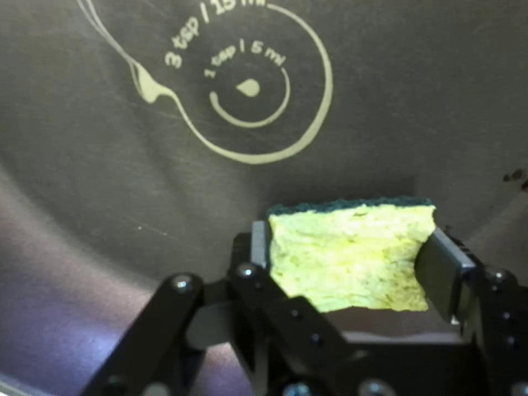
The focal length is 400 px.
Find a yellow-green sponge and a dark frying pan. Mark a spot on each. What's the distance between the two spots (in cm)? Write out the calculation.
Yellow-green sponge: at (347, 258), depth ≈ 15.7 cm
Dark frying pan: at (78, 137), depth ≈ 16.2 cm
Offset in the image plane ≈ 11.8 cm
Depth offset = 16.2 - 15.7 = 0.5 cm
Total distance = sqrt(offset in the image plane^2 + depth offset^2) = sqrt(11.8^2 + 0.5^2) = 11.8 cm
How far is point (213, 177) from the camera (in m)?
0.166
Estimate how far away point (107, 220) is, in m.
0.184
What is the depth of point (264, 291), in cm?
11.3
